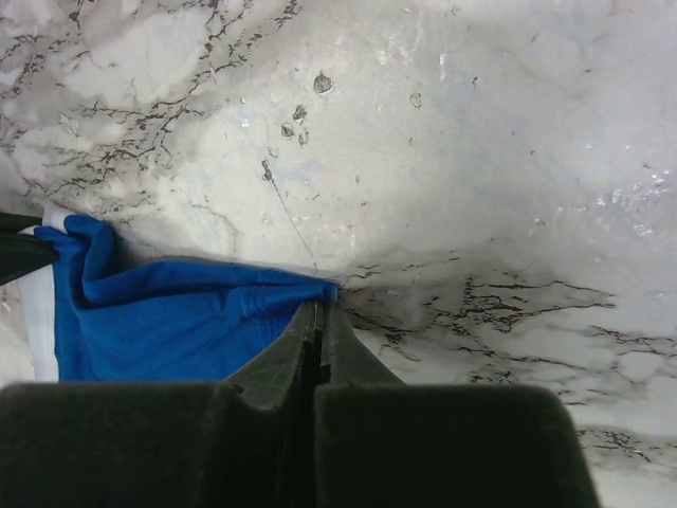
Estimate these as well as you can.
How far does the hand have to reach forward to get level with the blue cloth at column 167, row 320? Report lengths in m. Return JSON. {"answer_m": 0.019}
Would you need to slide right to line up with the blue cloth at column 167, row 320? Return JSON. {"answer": false}
